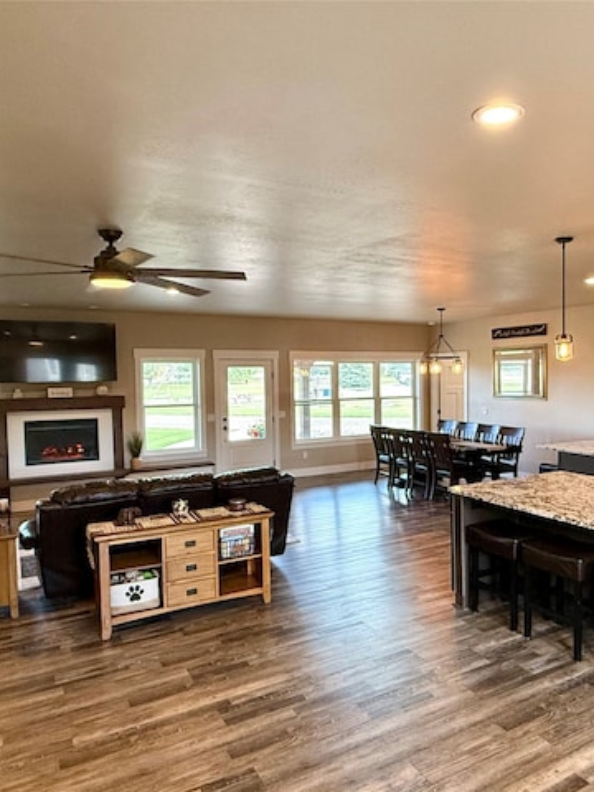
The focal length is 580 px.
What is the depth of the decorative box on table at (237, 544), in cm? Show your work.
Opposite edges: (218, 542), (256, 542)
Real size ~ 28.5 cm
Apparent size = 256 - 218 = 38 px
Distance from the camera = focal length * real size / apparent size = 580 * 28.5 / 38 = 435.0 cm
